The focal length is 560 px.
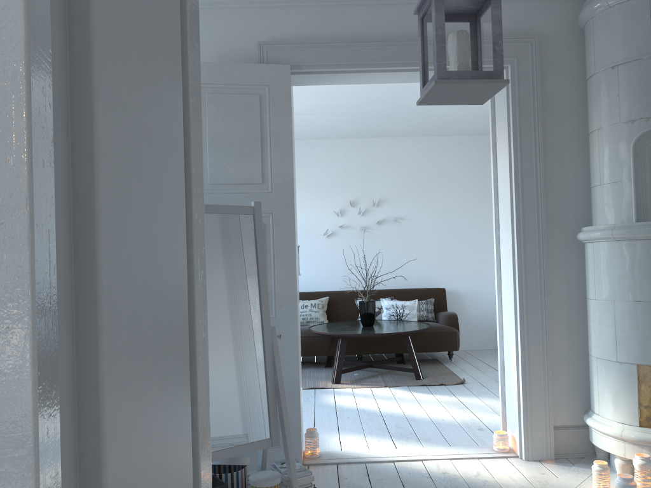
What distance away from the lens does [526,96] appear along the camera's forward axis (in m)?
3.33

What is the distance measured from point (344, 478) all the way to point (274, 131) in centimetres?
199

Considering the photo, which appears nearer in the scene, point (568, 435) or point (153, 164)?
point (153, 164)

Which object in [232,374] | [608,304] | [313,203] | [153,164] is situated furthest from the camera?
[313,203]

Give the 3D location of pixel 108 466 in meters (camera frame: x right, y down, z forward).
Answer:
(-0.12, 0.12, 0.32)

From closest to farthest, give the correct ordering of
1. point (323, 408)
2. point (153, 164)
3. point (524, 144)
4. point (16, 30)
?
point (16, 30) < point (153, 164) < point (524, 144) < point (323, 408)

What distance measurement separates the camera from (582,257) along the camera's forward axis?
11.1ft

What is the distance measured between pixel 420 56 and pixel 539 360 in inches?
84.3

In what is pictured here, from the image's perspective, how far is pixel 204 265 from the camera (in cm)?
60

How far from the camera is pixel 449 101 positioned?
6.07 feet

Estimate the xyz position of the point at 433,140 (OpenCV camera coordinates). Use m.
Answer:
(1.42, -1.49, 7.37)

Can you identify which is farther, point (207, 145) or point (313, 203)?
point (313, 203)

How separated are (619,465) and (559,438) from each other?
429 mm

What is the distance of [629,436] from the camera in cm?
283

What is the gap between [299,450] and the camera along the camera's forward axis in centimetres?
323

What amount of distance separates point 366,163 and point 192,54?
687 cm

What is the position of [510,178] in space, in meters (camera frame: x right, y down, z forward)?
(1.10, -0.45, 3.36)

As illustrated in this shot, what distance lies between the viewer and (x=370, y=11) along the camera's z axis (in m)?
3.37

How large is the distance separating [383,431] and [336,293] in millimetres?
3243

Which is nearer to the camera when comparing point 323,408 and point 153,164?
point 153,164

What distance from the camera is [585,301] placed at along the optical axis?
336 centimetres

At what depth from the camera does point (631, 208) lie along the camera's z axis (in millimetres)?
2903

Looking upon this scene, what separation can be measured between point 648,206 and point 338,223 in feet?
15.3
